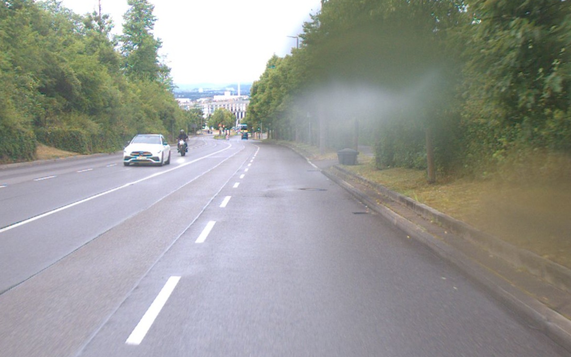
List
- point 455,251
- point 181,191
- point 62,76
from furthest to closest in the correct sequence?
point 62,76, point 181,191, point 455,251

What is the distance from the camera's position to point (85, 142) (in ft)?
169

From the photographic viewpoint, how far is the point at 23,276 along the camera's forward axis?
928 centimetres

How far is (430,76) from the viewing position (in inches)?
694

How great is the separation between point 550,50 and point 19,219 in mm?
10049

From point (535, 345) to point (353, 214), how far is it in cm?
1027

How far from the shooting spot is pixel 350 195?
873 inches

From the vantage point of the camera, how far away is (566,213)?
11.4 m

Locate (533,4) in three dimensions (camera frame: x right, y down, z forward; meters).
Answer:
(2.57, -1.72, 8.66)

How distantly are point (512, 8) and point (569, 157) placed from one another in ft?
12.1

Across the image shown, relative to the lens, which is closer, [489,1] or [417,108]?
[489,1]

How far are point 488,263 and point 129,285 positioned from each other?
4008mm

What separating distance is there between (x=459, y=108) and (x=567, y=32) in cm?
903

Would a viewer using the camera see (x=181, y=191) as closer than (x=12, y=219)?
No

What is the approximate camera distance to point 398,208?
16.1 meters

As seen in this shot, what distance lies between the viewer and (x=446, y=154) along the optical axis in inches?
831

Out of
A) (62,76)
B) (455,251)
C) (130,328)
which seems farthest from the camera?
(62,76)

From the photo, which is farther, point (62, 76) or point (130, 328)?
point (62, 76)

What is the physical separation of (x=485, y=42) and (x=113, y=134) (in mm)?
54507

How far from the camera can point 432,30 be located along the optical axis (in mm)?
19550

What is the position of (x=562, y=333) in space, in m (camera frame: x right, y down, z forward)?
(2.15, 1.14, 6.59)

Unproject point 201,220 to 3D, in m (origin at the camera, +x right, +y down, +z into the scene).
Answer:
(-1.52, 0.73, 15.31)

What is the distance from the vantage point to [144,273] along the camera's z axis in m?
9.58
